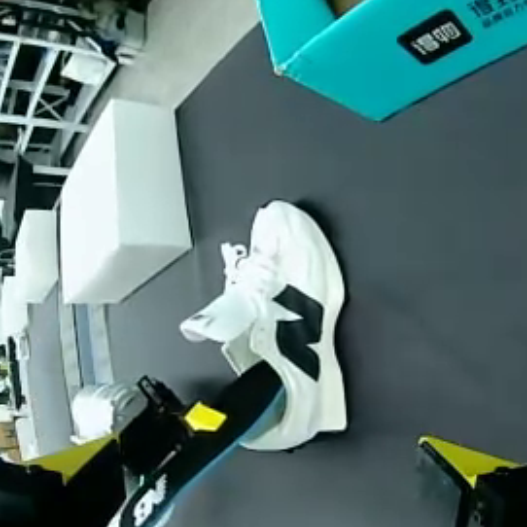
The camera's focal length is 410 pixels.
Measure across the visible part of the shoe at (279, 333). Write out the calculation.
Physical span: about 24.5 cm
Edges: (232, 246), (333, 430)
Span in the image = sqrt((333 - 232)^2 + (430 - 246)^2) = 210 px
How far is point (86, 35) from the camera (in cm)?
254.0
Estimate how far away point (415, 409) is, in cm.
39.4
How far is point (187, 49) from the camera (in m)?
2.23
